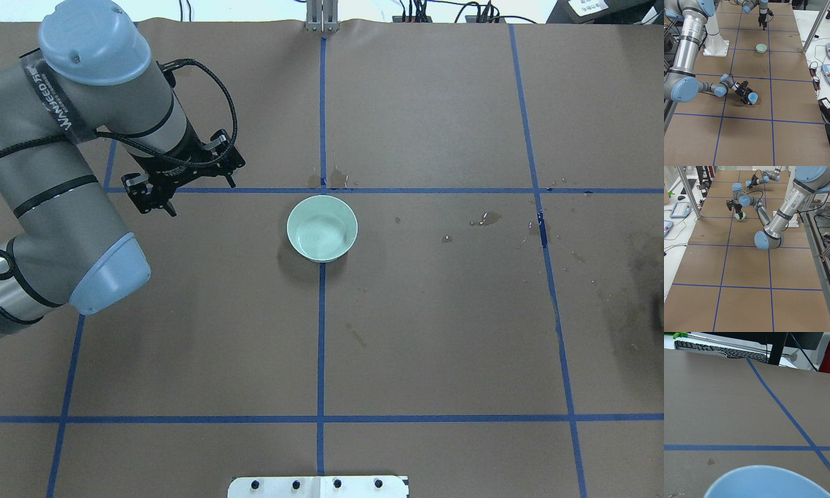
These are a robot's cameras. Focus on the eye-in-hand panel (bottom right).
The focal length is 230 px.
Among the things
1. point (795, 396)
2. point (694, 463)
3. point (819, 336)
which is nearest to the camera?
point (694, 463)

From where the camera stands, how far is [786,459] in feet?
0.941

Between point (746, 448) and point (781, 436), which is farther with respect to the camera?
point (781, 436)

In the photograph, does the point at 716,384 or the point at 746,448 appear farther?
the point at 716,384

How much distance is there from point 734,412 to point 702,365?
0.215m

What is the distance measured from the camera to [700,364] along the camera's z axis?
0.531 metres

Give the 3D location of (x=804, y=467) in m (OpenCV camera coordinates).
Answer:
(0.072, 0.066, 0.279)

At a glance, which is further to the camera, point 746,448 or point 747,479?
point 746,448

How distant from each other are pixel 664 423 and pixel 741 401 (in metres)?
0.153

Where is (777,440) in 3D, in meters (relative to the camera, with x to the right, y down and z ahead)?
(0.043, 0.036, 0.320)

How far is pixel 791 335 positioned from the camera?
769mm

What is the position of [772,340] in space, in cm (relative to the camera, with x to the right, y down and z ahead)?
(9.1, -26.1, 80.2)

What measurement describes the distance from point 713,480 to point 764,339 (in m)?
0.655

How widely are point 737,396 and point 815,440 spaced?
16.4 centimetres

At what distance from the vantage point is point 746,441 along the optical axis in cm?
30.2

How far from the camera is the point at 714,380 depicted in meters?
0.463

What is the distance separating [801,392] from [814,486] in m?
0.383

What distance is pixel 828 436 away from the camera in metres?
0.365

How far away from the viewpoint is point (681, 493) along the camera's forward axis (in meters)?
0.206

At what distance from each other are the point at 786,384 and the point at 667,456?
1.212 ft

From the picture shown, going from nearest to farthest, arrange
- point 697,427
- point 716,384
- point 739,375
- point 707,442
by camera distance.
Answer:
1. point 707,442
2. point 697,427
3. point 716,384
4. point 739,375

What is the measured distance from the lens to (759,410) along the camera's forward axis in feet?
1.288

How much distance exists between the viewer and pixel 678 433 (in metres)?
0.284
